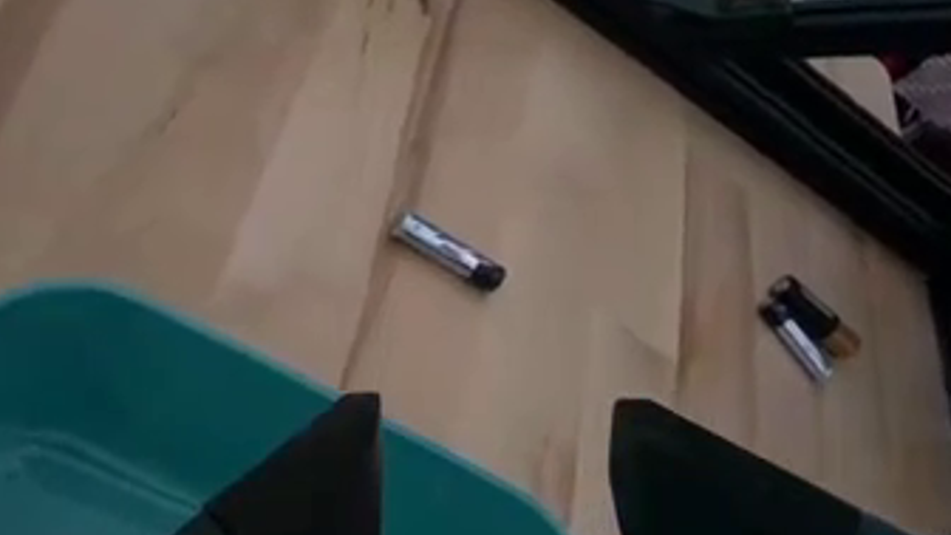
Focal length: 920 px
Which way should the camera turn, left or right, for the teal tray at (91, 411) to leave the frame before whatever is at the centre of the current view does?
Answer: Right
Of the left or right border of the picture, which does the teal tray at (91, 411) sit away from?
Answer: Right
